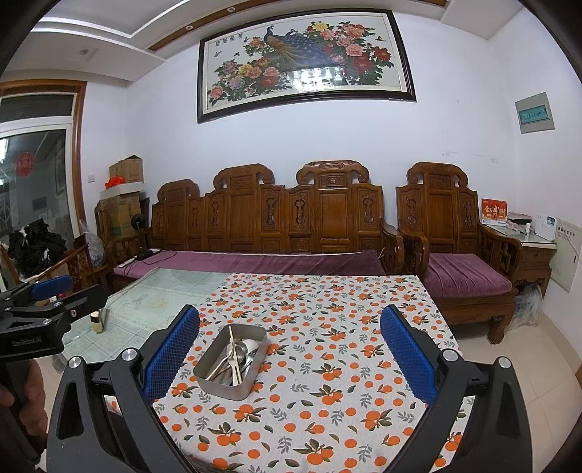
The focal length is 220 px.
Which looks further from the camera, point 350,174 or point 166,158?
point 166,158

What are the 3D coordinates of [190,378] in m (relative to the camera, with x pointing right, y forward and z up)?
(-0.237, 0.426, -0.317)

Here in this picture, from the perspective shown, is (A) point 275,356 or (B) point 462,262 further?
(B) point 462,262

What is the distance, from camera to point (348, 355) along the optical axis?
0.492 meters

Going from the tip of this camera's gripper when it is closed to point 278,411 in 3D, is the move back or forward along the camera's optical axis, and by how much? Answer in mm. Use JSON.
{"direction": "forward", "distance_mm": 221}

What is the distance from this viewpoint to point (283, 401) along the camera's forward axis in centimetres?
37.6

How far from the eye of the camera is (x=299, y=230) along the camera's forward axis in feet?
5.263

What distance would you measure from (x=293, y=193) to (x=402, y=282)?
3.422 feet

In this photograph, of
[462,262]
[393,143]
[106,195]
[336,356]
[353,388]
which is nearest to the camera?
[353,388]

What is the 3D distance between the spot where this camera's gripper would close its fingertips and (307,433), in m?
0.345

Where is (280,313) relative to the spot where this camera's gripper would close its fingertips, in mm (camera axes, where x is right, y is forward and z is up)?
(-30, 570, -183)

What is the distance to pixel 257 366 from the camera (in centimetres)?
45.5

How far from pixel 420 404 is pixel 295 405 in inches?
10.12

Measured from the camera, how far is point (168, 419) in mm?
302

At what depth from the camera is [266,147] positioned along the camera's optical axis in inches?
63.45

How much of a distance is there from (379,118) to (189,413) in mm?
1836

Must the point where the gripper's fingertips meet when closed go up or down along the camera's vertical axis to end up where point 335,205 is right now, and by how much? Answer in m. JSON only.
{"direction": "up", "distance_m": 0.318}

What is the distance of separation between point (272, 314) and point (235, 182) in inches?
51.10

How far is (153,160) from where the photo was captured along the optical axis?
1.899 meters

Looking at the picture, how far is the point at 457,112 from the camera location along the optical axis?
1.134 m

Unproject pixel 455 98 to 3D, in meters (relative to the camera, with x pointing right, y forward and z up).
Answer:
(1.300, 1.102, 1.153)

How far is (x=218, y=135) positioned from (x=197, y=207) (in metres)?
0.645

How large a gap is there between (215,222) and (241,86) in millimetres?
1192

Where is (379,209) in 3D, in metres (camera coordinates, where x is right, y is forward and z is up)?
(0.626, 1.454, 0.251)

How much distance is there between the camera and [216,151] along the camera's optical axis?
67.55 inches

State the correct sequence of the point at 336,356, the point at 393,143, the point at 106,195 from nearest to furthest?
the point at 336,356
the point at 393,143
the point at 106,195
